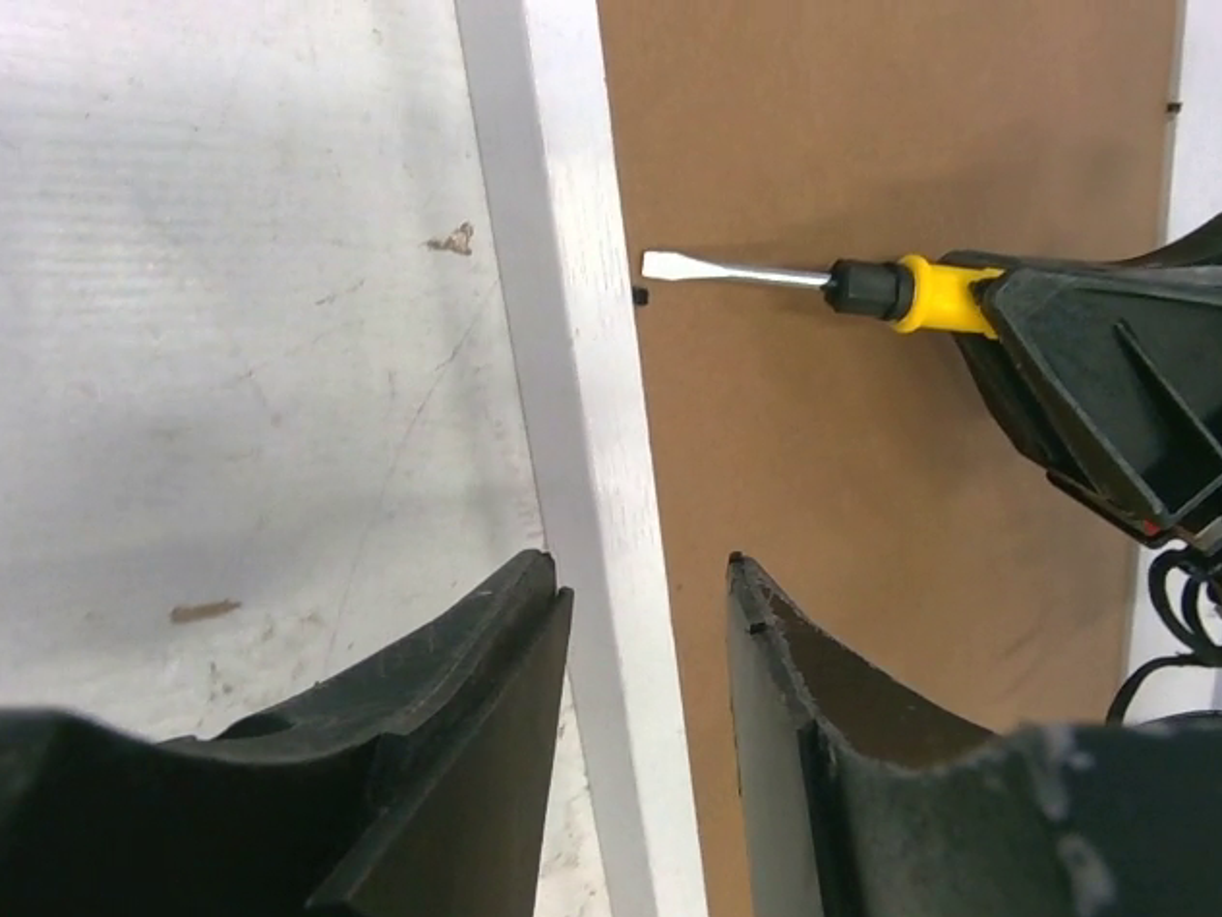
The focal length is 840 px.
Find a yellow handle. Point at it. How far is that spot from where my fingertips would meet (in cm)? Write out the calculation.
Where the fingertips would meet: at (639, 570), depth ≈ 14.9 cm
Yellow handle: at (942, 300), depth ≈ 20.9 cm
Ahead = object depth − fingertip depth = 20.9 − 14.9 = 6.0 cm
Right of the fingertips ≈ 7.4 cm
Down from the fingertips ≈ -6.0 cm
Total distance = √(ahead² + right² + down²) = √(6.0² + 7.4² + (-6.0)²) = 11.3 cm
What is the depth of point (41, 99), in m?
0.13
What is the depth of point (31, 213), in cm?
13.5
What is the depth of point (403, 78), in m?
0.17
